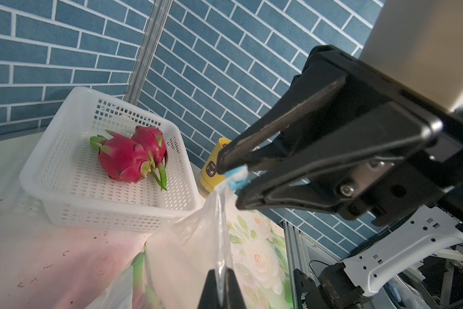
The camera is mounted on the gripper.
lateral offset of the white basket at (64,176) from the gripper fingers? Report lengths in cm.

To be in line with the white basket at (64,176), the fingertips should slide 30.3 cm left.

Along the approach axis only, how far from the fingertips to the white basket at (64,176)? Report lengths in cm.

Along where the gripper points, the separation between its tips and the white basket at (64,176) is 25.9 cm.

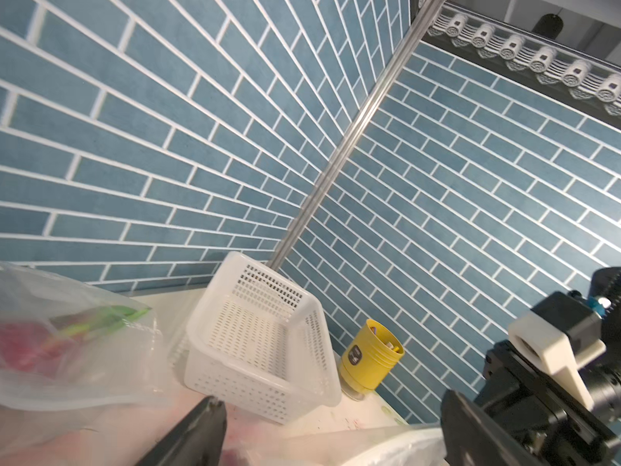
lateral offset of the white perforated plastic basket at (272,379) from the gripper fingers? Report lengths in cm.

To be in line with the white perforated plastic basket at (272,379), the fingertips should slide 8.6 cm left.

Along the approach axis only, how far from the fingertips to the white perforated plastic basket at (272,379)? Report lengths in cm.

Along where the gripper points, the separation between its tips and the white perforated plastic basket at (272,379) is 19.4 cm.

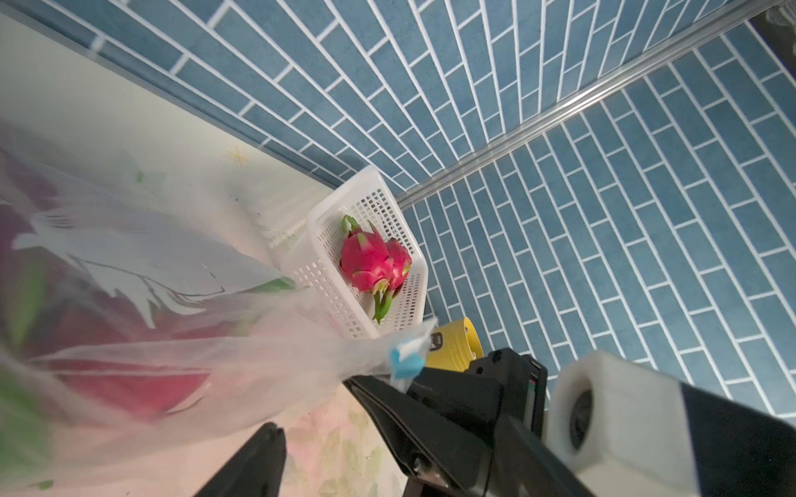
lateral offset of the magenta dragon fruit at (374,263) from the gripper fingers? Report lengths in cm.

To be in line with the magenta dragon fruit at (374,263), the fingertips should slide 2.5 cm left.

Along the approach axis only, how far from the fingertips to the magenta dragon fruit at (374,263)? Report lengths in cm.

Along where the gripper points, the separation between its tips and the magenta dragon fruit at (374,263) is 36.1 cm.

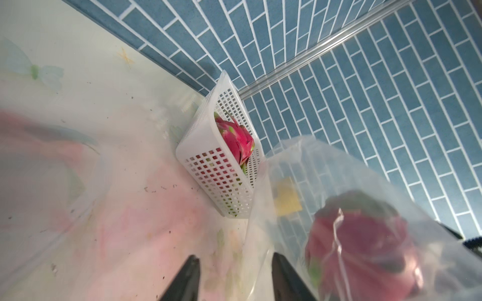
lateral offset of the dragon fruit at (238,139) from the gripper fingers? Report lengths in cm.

To be in line with the dragon fruit at (238,139), the fingertips should slide 0.7 cm right.

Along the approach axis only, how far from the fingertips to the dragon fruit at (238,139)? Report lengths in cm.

Along where the gripper points, the separation between its tips and the dragon fruit at (238,139) is 30.2 cm.

